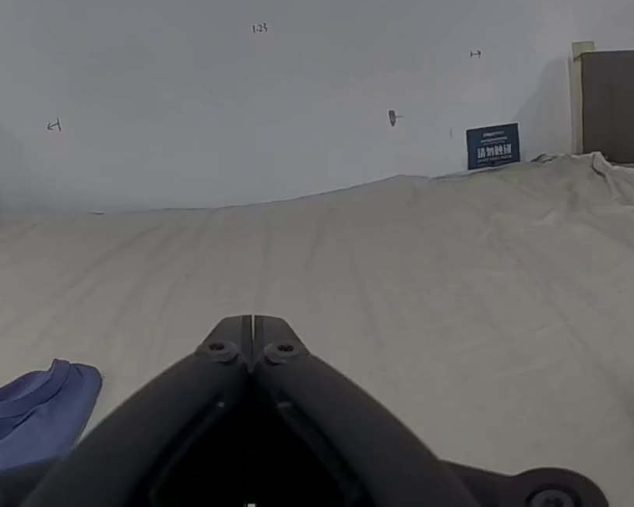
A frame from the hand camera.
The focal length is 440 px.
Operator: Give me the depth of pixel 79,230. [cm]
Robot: 96.1 cm.
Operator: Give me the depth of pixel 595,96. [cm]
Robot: 102.6 cm.
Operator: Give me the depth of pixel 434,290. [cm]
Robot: 63.1 cm.
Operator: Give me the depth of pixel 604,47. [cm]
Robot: 113.6 cm.
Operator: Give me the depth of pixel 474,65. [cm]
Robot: 112.6 cm.
